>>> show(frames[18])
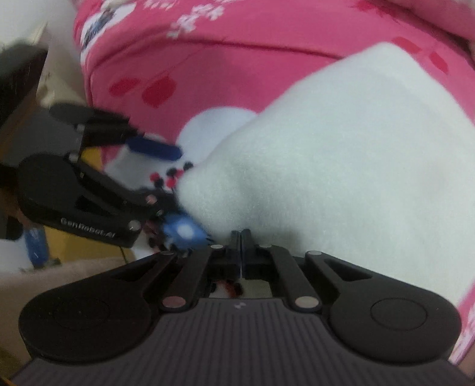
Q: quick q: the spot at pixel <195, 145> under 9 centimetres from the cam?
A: Nope.
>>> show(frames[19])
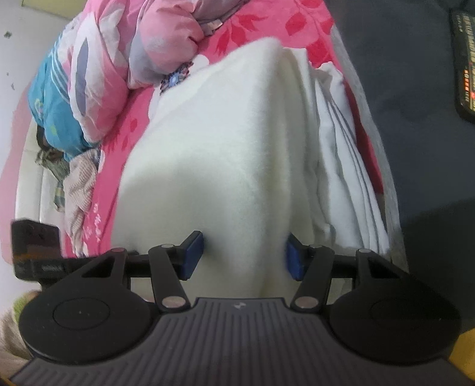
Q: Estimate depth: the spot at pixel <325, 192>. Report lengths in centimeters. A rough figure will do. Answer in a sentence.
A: Along the camera's viewing axis, the spot at pixel <325, 192> is 16 centimetres out.
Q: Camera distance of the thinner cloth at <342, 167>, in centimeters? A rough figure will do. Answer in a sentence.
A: The distance from the camera to the thinner cloth at <342, 167> comes out to 16 centimetres.
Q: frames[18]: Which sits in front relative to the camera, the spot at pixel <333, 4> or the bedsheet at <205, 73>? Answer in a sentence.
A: Of the bedsheet at <205, 73> and the spot at pixel <333, 4>, the one nearer the lens is the bedsheet at <205, 73>.
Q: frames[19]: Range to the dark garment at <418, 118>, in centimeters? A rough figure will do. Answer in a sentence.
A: The distance from the camera to the dark garment at <418, 118> is 8 centimetres.
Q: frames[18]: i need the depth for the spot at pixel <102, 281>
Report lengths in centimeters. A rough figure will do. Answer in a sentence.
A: The spot at pixel <102, 281> has a depth from the camera of 6 centimetres.
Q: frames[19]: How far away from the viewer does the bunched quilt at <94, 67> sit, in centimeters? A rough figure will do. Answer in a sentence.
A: The bunched quilt at <94, 67> lies at roughly 46 centimetres from the camera.
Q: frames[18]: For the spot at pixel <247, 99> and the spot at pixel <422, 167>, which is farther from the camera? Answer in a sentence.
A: Out of the spot at pixel <247, 99> and the spot at pixel <422, 167>, the one further from the camera is the spot at pixel <247, 99>.
